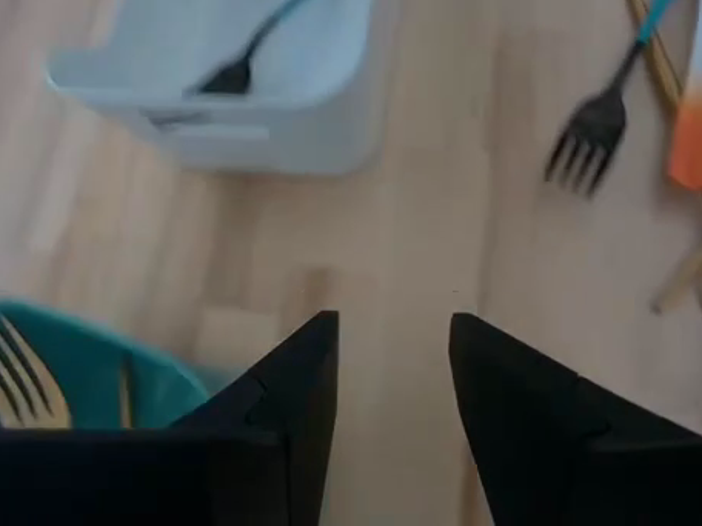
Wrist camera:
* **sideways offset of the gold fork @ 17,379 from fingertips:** Left by 14.3 cm.
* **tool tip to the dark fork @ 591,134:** 17.9 cm.
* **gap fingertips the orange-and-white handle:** 17.8 cm.
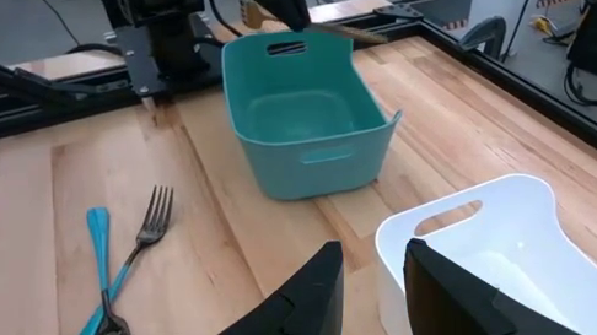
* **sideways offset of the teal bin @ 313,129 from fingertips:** Left by 4.0 cm.
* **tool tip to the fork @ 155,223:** 29.6 cm.
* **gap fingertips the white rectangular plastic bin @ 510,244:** 24.8 cm.
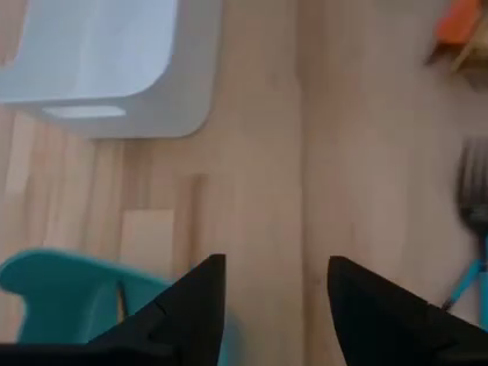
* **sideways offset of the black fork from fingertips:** Right by 13.1 cm.
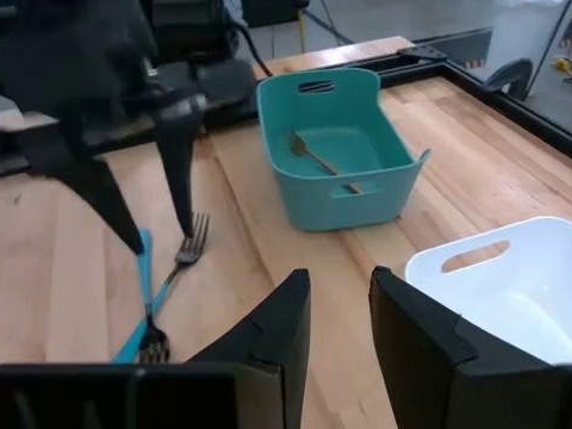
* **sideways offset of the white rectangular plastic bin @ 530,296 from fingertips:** Right by 17.2 cm.
